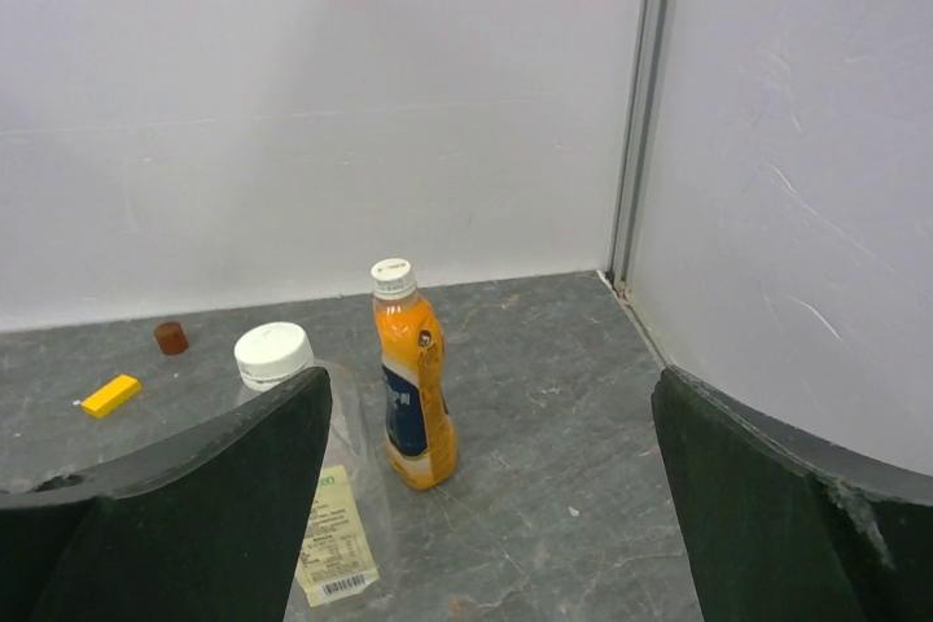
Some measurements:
Q: Is the orange bottle located at <421, 446> small enough across to fit a 0.9 inches opening?
a) No
b) Yes
A: a)
Q: Seen from the camera, which is farther off, the orange bottle located at <421, 446> or the yellow block located at <121, 389>?
a) the yellow block
b) the orange bottle
A: a)
